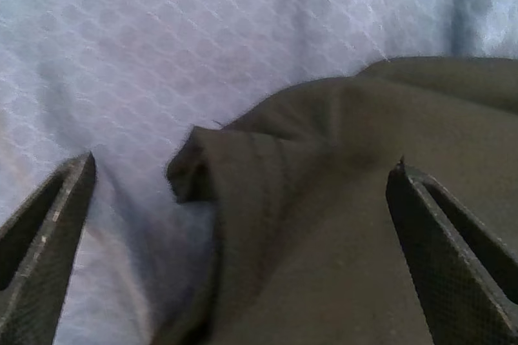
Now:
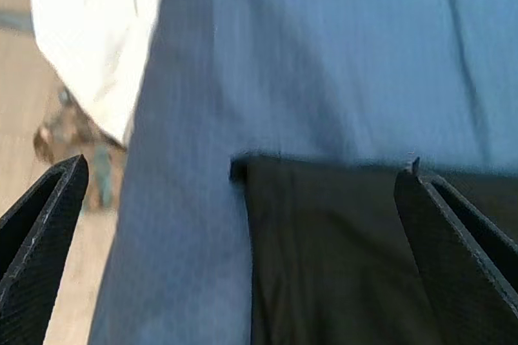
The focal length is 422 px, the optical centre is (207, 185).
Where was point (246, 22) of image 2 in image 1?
out of view
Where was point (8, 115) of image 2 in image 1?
out of view
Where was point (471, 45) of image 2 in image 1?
out of view
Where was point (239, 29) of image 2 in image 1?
out of view
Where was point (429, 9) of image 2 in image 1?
out of view
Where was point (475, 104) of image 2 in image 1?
out of view
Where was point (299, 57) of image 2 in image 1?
out of view
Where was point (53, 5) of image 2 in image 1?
out of view
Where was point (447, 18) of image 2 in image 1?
out of view
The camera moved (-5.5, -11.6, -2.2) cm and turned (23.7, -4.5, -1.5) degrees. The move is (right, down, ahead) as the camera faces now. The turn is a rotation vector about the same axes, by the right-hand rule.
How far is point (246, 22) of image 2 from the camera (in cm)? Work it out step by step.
Match in image 1: out of view, so can't triangulate
Estimated depth: about 26.8 cm
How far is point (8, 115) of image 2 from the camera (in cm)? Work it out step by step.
Match in image 1: out of view, so can't triangulate
Estimated depth: about 95.8 cm
